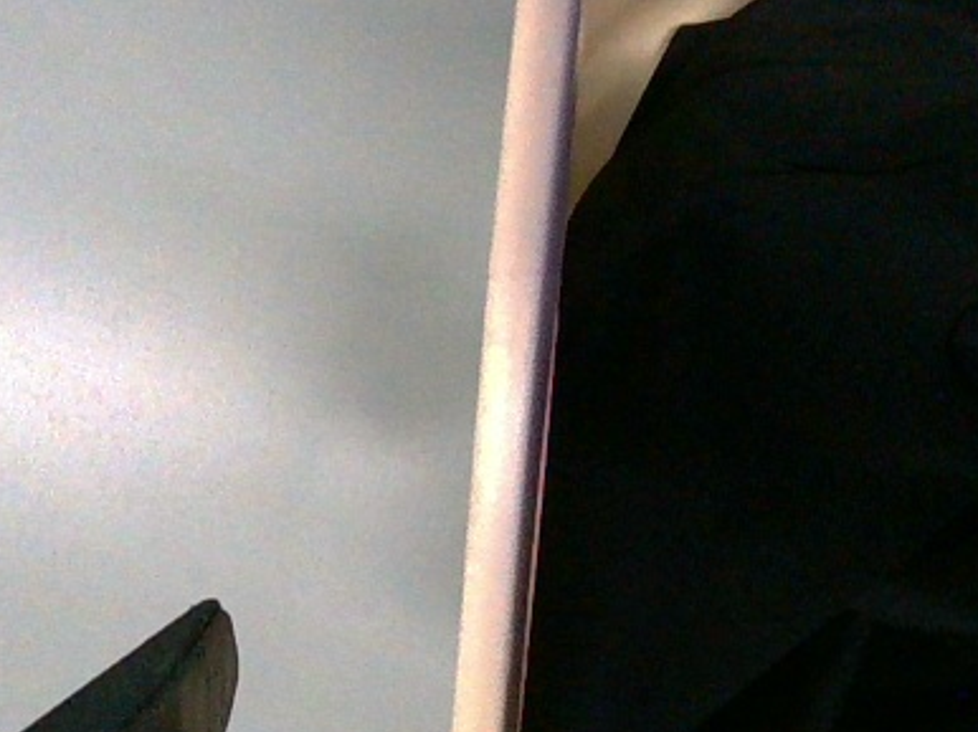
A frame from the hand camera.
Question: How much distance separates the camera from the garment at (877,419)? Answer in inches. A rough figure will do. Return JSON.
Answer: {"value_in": 9}

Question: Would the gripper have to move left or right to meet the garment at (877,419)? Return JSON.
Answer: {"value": "right"}

